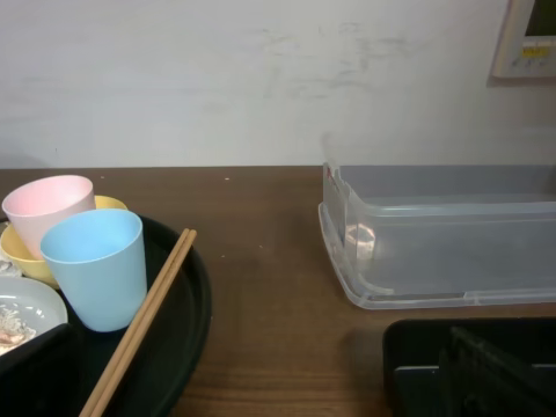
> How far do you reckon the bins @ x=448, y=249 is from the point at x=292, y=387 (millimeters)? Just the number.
167
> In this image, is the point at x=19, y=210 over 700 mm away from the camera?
no
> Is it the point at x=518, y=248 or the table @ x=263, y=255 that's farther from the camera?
table @ x=263, y=255
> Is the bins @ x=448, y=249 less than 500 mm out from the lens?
yes
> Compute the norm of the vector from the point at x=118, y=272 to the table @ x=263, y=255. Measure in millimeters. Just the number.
173
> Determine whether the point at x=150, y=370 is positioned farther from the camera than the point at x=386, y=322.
no
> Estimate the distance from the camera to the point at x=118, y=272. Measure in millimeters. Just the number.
275
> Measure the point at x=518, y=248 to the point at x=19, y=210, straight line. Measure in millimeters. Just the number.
433
